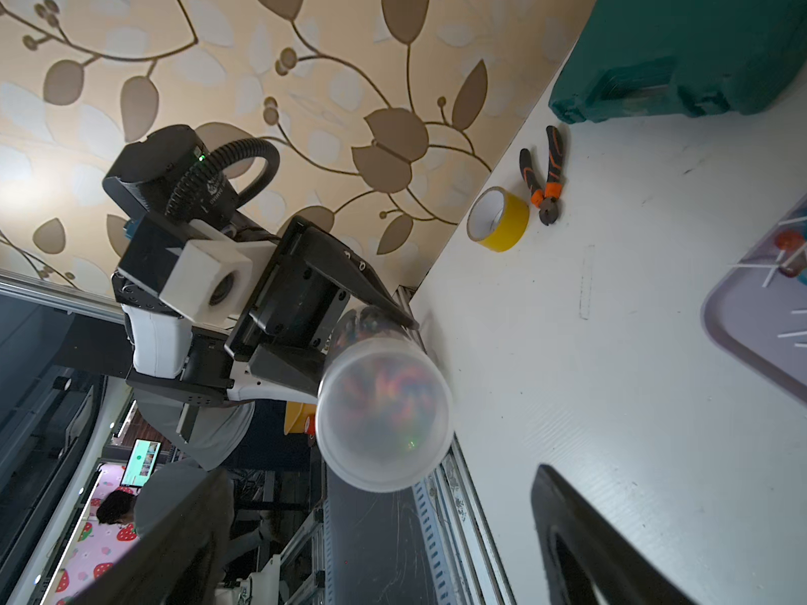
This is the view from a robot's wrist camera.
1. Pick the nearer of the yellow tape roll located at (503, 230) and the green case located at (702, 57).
The green case.
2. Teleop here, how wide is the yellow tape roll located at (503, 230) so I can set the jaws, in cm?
9.6 centimetres.
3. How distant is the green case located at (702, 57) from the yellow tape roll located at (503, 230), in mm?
259 millimetres.
